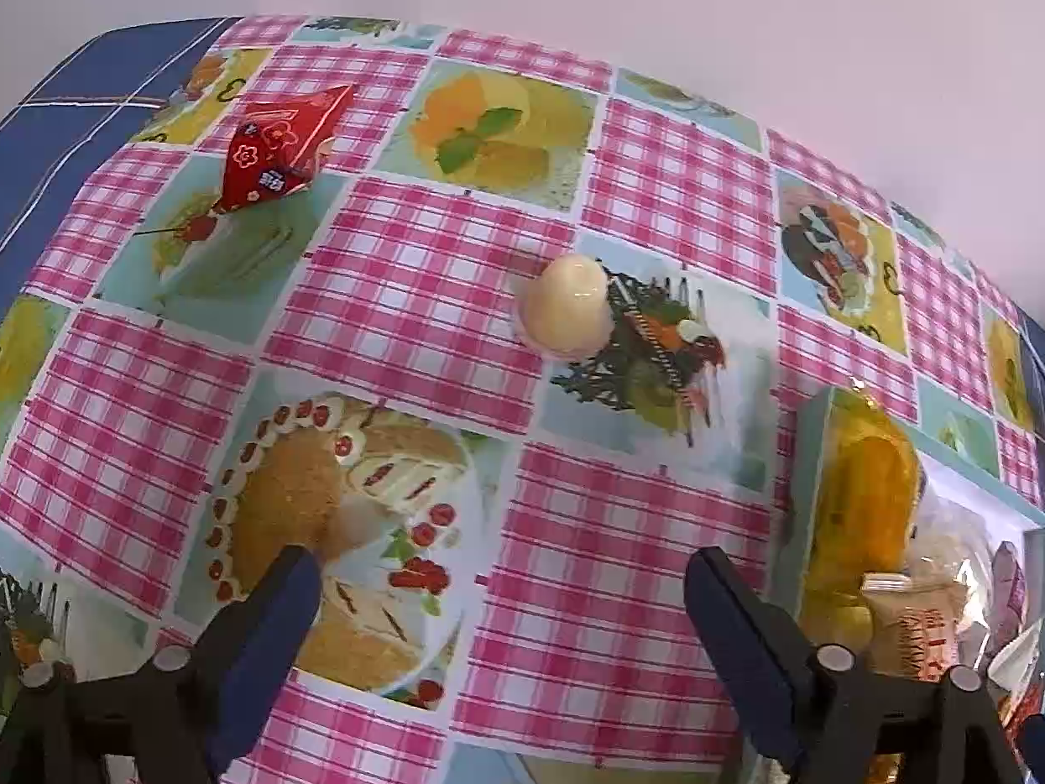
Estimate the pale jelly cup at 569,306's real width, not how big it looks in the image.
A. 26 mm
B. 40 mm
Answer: B. 40 mm
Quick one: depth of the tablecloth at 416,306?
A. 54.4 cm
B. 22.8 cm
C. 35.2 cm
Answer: B. 22.8 cm
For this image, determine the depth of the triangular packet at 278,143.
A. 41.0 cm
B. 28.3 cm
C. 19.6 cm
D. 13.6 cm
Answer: C. 19.6 cm
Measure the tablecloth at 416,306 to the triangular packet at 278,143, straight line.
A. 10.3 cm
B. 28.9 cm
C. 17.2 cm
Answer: A. 10.3 cm
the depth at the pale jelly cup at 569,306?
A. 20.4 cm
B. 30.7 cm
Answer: A. 20.4 cm
